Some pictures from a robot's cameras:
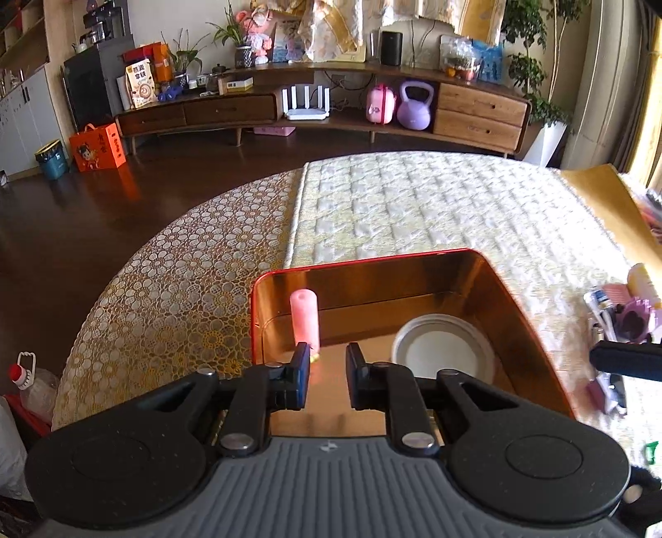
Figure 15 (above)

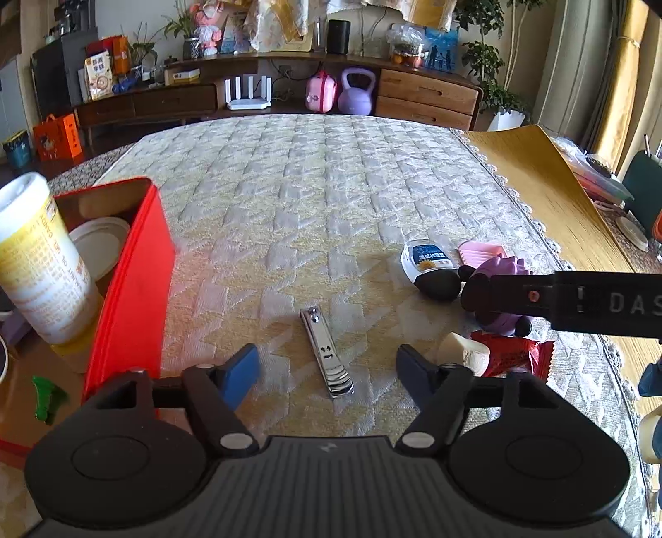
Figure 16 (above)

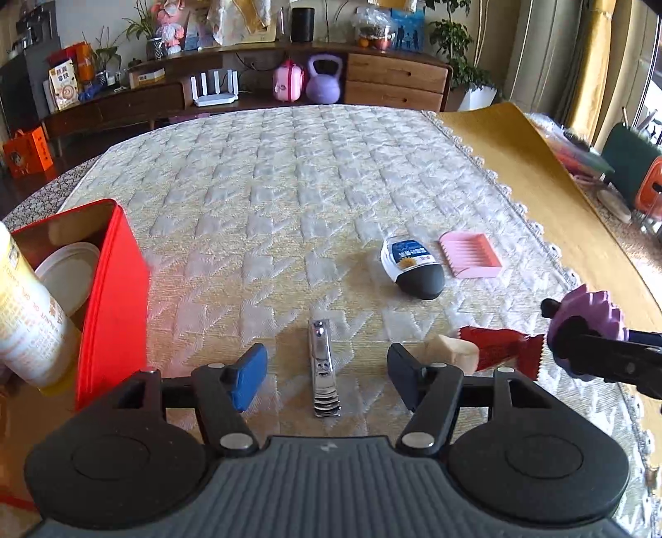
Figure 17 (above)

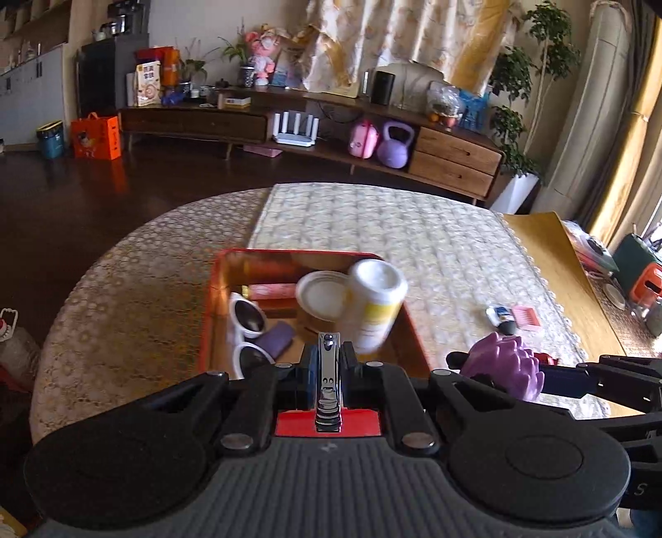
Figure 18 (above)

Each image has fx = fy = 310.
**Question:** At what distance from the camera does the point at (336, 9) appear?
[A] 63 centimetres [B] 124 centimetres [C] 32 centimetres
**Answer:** B

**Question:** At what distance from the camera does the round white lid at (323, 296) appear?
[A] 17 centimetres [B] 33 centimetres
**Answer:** B

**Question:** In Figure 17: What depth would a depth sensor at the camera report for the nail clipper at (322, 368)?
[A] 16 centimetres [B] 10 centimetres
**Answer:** A

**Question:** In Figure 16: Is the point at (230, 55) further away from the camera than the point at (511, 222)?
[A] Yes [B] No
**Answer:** A

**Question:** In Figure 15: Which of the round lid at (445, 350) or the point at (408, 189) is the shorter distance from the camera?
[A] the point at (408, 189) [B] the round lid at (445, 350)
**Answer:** B

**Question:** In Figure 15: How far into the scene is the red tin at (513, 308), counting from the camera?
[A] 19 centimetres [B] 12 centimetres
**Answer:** A

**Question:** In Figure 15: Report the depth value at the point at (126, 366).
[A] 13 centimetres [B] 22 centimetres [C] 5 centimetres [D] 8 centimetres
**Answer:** B

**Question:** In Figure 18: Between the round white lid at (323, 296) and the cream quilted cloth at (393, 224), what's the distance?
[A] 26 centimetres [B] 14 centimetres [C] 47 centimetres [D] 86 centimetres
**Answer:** A

